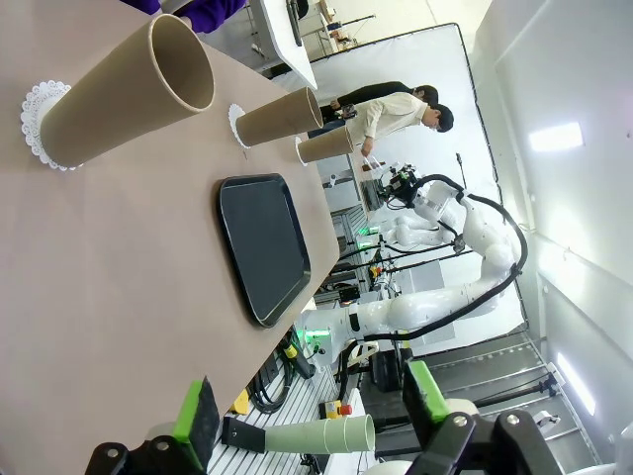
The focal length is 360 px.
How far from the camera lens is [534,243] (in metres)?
3.702

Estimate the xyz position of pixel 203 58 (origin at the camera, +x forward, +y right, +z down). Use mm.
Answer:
(258, -88, -152)

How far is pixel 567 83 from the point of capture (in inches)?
87.64

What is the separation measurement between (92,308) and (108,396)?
0.264 feet

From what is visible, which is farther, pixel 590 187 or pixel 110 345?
pixel 590 187

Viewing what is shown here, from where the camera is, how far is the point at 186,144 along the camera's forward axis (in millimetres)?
492

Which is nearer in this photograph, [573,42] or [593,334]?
[573,42]

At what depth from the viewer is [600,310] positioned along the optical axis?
95.42 inches

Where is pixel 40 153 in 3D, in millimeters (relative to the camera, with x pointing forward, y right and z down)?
(239, -233, -78)

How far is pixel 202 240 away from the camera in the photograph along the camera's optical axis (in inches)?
19.20

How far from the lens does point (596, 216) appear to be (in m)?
2.317

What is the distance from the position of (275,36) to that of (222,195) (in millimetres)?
968

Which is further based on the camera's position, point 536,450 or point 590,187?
point 590,187

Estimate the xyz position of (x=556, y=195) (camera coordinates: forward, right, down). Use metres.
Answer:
(2.966, 2.437, -0.489)

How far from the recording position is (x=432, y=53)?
303.2 centimetres

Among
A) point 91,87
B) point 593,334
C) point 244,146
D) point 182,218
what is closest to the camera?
point 91,87

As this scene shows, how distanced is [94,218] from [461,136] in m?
3.480

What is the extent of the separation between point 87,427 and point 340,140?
0.942 metres

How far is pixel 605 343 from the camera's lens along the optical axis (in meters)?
2.388

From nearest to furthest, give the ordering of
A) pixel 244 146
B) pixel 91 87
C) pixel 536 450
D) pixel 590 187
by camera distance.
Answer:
pixel 536 450
pixel 91 87
pixel 244 146
pixel 590 187

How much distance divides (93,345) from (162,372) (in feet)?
0.323

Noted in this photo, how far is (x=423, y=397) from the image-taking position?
106 mm

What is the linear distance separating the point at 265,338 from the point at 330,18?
4150 mm
